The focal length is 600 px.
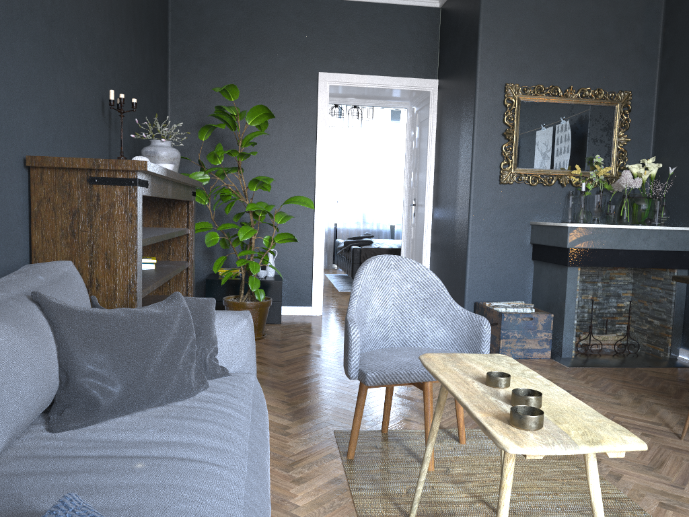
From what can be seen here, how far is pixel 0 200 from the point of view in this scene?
6.95 feet

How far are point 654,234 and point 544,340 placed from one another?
1092 mm

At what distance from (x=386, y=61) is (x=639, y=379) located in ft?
11.6

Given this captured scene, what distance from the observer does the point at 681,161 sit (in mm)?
4478

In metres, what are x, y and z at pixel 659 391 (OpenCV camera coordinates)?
(1.87, 0.73, 3.54)

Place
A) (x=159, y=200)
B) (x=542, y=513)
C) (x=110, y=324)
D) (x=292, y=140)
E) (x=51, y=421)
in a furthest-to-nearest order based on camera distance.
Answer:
(x=292, y=140), (x=159, y=200), (x=542, y=513), (x=110, y=324), (x=51, y=421)

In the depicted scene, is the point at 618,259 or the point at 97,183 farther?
the point at 618,259

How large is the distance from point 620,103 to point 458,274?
1844mm

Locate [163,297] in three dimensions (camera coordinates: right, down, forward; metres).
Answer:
(-1.24, 0.20, 4.08)

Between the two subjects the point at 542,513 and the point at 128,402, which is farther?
the point at 542,513

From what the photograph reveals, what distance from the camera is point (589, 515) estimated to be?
2.01 metres

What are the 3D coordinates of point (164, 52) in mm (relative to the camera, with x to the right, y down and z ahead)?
(-1572, -1879, 5211)

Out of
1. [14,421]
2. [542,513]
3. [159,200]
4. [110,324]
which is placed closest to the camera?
[14,421]

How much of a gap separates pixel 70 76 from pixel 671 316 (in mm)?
4208

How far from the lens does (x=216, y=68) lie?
544cm

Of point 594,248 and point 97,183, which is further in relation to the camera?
point 594,248

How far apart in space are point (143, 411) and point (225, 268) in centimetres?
376

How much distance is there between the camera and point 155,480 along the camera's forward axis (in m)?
1.26

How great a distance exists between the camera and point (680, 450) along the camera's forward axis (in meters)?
2.63

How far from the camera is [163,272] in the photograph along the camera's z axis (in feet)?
11.2

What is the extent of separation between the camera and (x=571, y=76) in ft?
15.4

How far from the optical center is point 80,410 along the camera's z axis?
5.03 feet

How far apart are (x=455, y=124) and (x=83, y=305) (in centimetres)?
391
